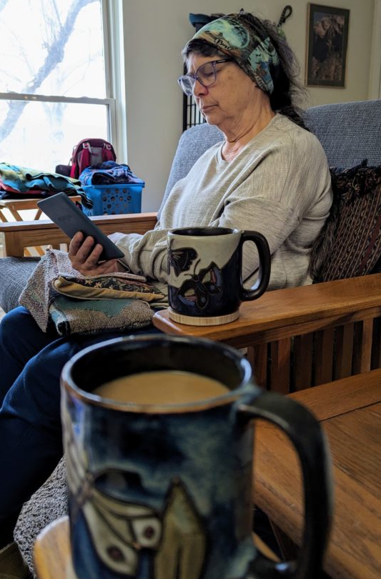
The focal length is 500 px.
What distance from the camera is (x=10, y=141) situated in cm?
308

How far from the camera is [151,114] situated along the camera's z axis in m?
3.26

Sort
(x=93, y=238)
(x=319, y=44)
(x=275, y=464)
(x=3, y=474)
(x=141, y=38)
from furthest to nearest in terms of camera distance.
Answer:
(x=319, y=44), (x=141, y=38), (x=93, y=238), (x=3, y=474), (x=275, y=464)

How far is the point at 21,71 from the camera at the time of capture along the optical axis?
119 inches

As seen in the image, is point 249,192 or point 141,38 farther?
point 141,38

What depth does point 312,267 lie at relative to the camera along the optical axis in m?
1.12

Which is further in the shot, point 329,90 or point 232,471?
point 329,90

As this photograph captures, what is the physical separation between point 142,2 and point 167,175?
1.09 metres

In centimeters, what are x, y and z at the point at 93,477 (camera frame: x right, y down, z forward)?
(-5, 10, 26)

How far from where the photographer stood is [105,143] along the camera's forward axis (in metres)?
3.01

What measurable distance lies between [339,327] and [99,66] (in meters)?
2.93

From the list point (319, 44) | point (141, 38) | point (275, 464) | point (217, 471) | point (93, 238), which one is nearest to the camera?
point (217, 471)

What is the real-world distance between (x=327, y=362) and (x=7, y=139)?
280 centimetres

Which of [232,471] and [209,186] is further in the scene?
[209,186]

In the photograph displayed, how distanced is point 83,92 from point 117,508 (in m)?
3.33

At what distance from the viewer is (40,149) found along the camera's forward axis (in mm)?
3190

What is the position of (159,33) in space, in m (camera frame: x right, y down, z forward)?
(-0.20, -1.66, 3.16)

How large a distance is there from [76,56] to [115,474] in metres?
3.37

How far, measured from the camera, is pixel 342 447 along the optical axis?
549 mm

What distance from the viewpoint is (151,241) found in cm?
114

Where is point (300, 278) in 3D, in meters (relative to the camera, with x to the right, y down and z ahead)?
(0.25, -0.03, 1.11)

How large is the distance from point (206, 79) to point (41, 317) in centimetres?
64

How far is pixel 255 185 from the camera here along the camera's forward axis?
975 millimetres
